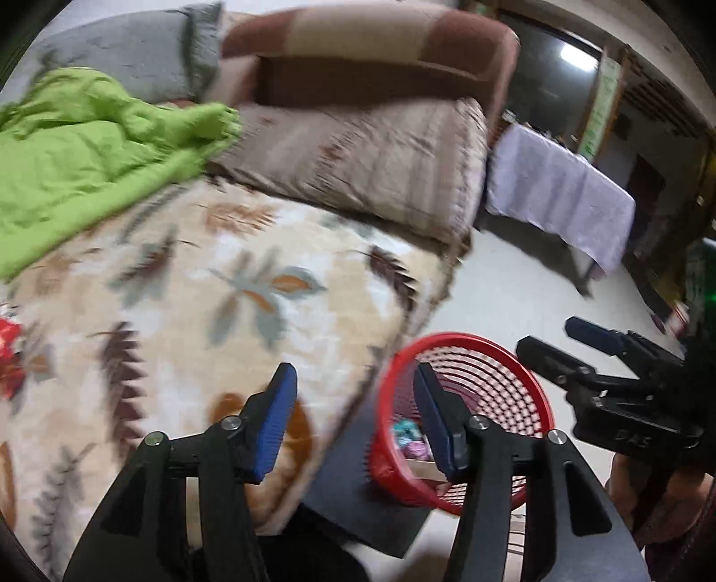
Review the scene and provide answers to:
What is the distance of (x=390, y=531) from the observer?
26.3 centimetres

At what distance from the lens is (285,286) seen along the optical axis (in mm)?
317

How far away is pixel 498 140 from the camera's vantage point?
129.3cm

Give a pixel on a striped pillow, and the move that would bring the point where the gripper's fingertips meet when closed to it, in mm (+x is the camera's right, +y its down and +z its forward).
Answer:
(376,166), offset (36, -265, 311)

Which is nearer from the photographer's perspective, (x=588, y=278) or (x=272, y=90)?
(x=272, y=90)

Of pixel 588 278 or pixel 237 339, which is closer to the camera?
pixel 237 339

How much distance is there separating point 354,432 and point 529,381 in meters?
0.24

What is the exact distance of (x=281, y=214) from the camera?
1.479 ft

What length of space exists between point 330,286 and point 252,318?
10.4 centimetres

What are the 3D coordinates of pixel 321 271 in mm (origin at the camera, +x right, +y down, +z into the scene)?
(-45, -35, 350)

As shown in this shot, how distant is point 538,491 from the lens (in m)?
0.05

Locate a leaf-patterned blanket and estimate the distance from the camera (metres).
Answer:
[188,287], 0.281 metres

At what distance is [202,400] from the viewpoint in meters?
0.20

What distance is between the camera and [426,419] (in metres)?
0.10

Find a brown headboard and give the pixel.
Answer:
(381, 49)

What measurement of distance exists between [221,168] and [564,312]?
1.63 meters

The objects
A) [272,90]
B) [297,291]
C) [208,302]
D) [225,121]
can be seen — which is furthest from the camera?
[272,90]

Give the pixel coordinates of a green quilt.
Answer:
(81,170)

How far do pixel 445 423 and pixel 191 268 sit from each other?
336mm

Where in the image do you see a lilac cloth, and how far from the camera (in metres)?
(555, 197), 1.251 metres

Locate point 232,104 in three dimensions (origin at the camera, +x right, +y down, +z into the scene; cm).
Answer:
(-38.8, -60.5, 63.8)

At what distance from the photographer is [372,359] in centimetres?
29.4

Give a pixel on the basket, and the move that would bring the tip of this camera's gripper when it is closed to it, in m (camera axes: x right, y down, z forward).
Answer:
(452, 341), offset (0.110, 0.015, 0.167)
